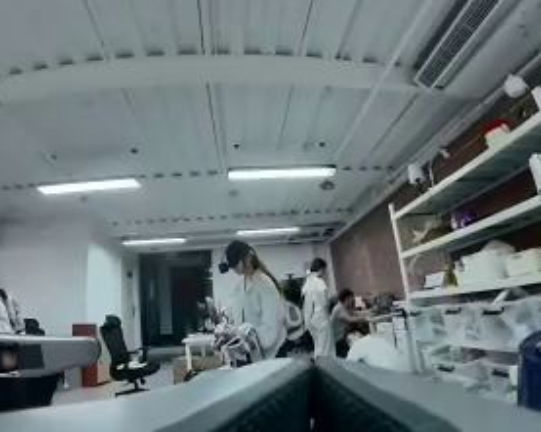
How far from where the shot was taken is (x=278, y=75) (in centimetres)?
203.8

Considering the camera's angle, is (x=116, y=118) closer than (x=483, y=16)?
No

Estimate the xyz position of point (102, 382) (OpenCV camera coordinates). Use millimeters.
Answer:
(-2548, 2426, 3829)

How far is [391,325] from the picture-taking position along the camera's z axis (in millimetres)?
3163

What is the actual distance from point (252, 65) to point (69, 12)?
1.29 m

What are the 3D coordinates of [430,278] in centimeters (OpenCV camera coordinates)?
(158.8, 63.7, 263.7)

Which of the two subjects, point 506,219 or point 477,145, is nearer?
point 506,219

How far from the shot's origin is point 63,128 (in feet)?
8.53

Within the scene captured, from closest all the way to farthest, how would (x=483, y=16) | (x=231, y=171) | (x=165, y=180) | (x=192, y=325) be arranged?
(x=483, y=16)
(x=231, y=171)
(x=165, y=180)
(x=192, y=325)

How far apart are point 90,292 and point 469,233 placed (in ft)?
17.19

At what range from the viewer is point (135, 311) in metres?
5.40

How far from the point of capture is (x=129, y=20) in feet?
5.42

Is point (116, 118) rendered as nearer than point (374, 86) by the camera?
No

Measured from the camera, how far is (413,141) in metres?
3.34

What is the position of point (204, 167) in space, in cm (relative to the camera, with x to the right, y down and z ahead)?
(-84.4, -61.2, 369.4)

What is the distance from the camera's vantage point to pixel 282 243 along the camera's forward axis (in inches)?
248.80

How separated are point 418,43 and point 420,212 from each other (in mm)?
1600

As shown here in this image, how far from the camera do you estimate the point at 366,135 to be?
321.9cm

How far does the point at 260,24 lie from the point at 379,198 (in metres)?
3.15

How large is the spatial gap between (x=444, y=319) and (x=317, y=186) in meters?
2.90

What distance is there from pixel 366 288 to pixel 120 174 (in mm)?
4336

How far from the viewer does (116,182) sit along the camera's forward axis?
2977 millimetres

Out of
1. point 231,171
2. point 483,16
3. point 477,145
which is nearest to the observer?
point 483,16
